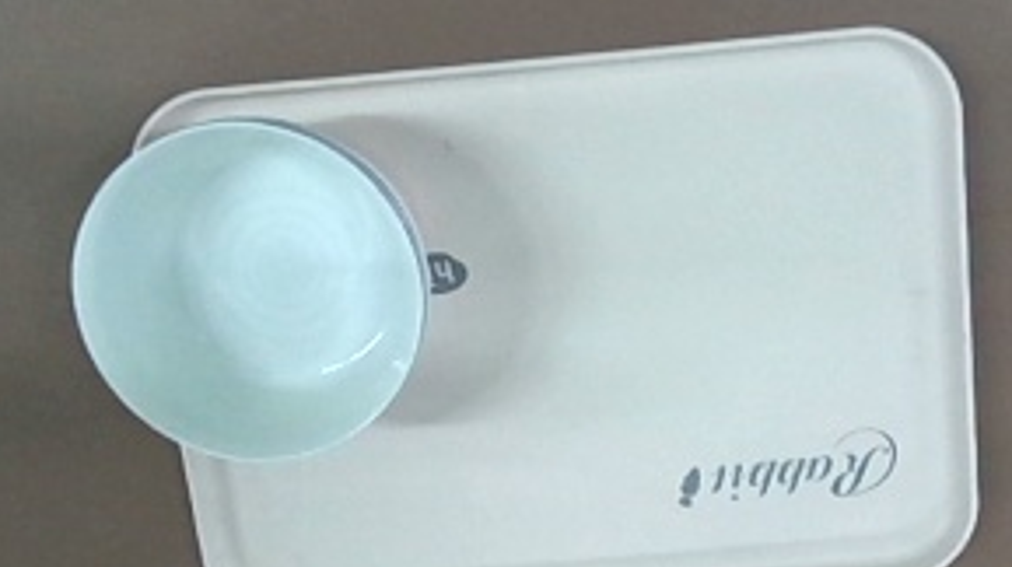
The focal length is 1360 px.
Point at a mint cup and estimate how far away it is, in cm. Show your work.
Pixel: (246, 264)
Edges: (75, 290), (425, 290)
Apparent size = 425 - 75 = 350 px
Actual size ≈ 11.7 cm
Distance from the camera = focal length * actual size / apparent size = 1360 * 11.7 / 350 = 45.5 cm
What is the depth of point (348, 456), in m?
0.534
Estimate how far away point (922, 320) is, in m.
0.521
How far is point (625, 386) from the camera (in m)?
0.527
